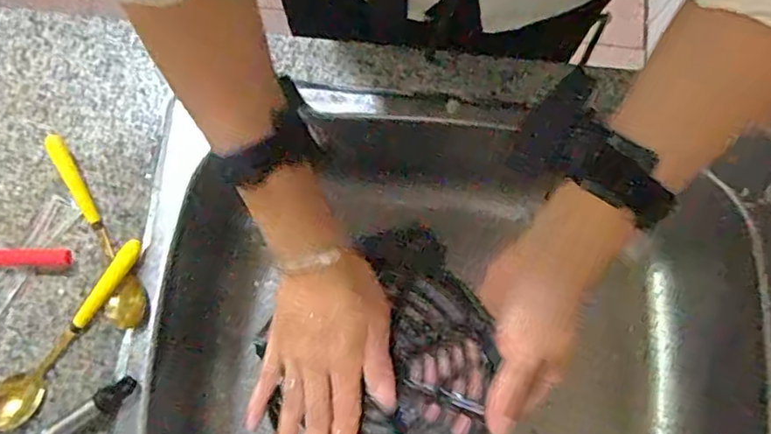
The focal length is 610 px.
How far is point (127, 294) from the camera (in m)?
0.49
